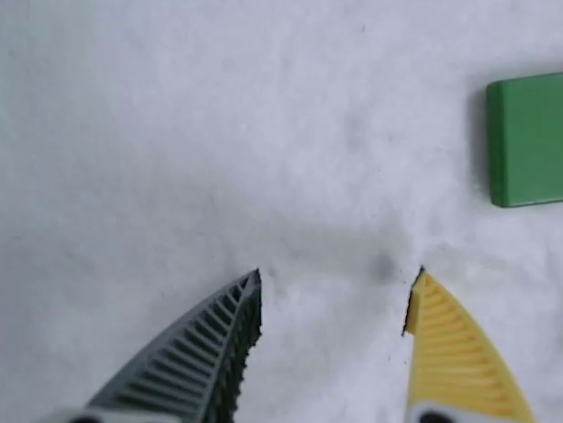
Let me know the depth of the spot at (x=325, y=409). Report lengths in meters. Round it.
about 0.14 meters
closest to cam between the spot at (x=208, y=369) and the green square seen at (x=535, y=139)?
the spot at (x=208, y=369)
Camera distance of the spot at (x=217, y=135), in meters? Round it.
about 0.13 meters
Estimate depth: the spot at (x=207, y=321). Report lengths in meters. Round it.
about 0.10 meters
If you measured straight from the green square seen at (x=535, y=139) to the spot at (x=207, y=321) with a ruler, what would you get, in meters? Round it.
about 0.10 meters
